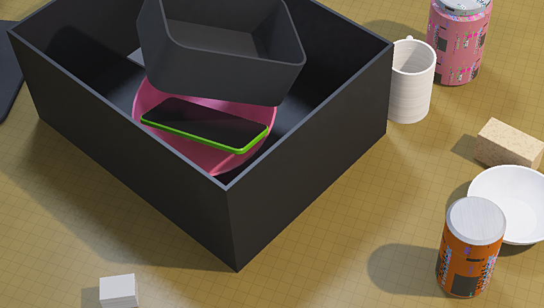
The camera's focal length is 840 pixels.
From the viewpoint of this photo, the bowl at (514,200) is 42.9 inches away.
Along the camera's viewing axis, the phone at (204,125) is 41.7 inches out.
The photo places the box at (507,146) at a depth of 42.8 inches.
The distance between the camera and the surface at (182,135) comes out to 41.1 inches.
In this image, the depth of the bin at (225,34) is roughly 43.5 inches.
As the crow flies, the surface at (378,27) to the bowl at (514,200) is 14.7 inches.
Of the surface at (261,291) and the surface at (378,27), the one in front from the camera's view is the surface at (261,291).
